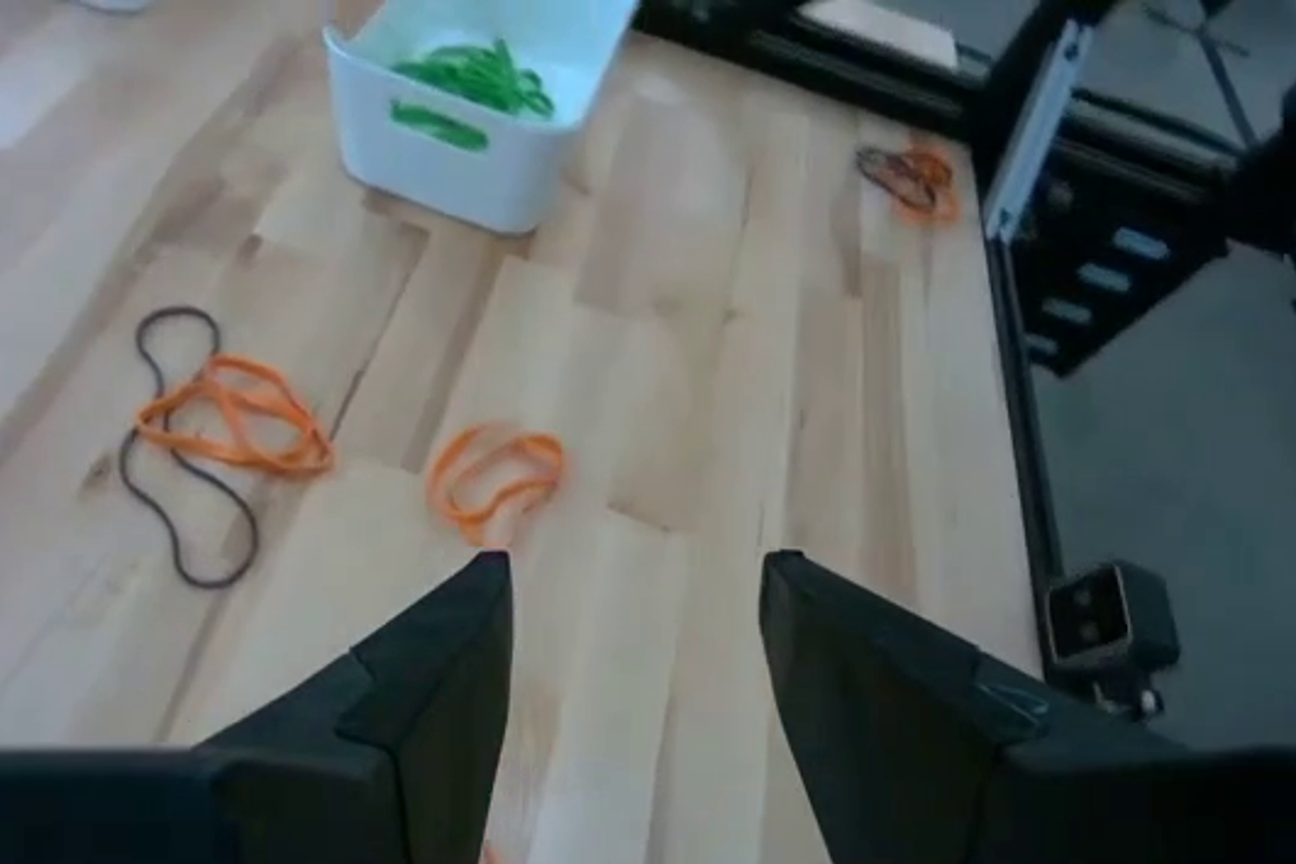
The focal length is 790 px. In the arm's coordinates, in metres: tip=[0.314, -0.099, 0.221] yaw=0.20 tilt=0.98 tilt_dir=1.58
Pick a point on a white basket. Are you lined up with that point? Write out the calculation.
White basket: pixel (489, 186)
Where the gripper would land if lowered vertically: (436, 836)
Offset right in the picture ~ -0.006 m, after correcting for the viewing angle (in raw pixels, the point is right of the landing spot)
Offset up in the picture ~ 0.318 m
Picture right, in the arm's axes = (cos(yaw), sin(yaw)) = (cos(0.20), sin(0.20)) = (0.980, 0.199)
Picture up, in the arm's axes = (-sin(yaw), cos(yaw)) = (-0.199, 0.980)
Move = offset right * picture right + offset up * picture up = -0.006 * (0.980, 0.199) + 0.318 * (-0.199, 0.980) = (-0.069, 0.310) m
Target = tip + move = (0.314, -0.099) + (-0.069, 0.310) = (0.245, 0.211) m
Length of the move = sqrt((-0.069)**2 + 0.310**2) = 0.318 m
Lined up (within 0.02 m)? 0.318 >= 0.02, so no
